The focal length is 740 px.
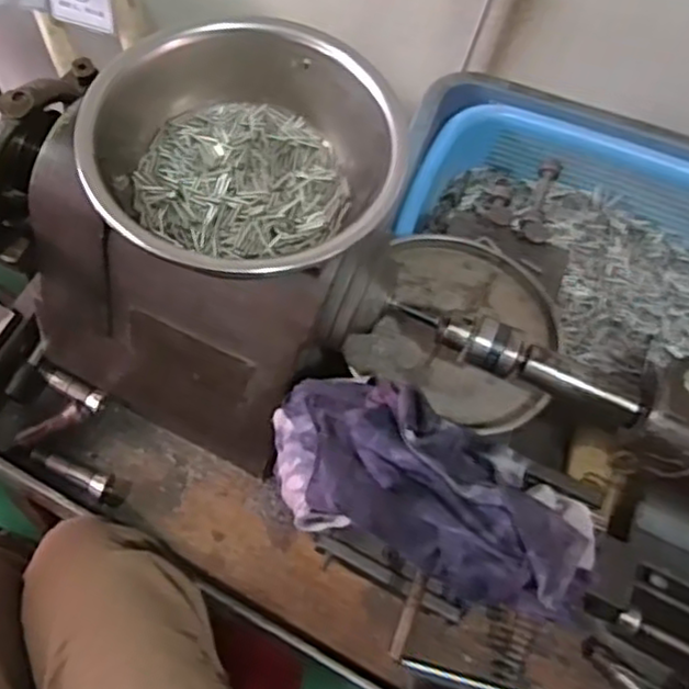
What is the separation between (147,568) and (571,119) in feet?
1.772

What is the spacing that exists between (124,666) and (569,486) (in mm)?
278

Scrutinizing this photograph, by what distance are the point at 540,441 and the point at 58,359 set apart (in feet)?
1.341

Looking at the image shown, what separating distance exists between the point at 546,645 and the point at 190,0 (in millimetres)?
823

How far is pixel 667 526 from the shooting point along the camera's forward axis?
554 mm

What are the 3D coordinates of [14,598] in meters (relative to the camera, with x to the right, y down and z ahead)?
(-0.226, 0.171, 0.502)

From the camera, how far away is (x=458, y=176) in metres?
0.772

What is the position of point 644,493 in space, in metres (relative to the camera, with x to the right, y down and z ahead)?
(0.179, 0.086, 0.553)

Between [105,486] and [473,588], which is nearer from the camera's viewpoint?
[473,588]

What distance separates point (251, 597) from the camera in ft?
2.092

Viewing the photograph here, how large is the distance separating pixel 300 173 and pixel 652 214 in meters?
0.438

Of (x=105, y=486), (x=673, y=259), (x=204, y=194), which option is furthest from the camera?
(x=673, y=259)

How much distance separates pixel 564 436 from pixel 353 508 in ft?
0.651

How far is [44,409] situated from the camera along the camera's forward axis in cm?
67.0

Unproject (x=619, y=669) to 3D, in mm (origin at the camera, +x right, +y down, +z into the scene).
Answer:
(184, 225, 650)

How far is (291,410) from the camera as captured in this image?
1.622 ft

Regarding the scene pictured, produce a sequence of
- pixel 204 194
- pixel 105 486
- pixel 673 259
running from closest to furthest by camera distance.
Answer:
pixel 204 194
pixel 105 486
pixel 673 259

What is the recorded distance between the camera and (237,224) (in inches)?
17.22

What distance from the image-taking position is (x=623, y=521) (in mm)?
559

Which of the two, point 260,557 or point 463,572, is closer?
point 463,572

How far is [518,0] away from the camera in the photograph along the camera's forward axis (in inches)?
30.50

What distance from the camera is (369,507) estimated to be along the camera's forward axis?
1.468 ft
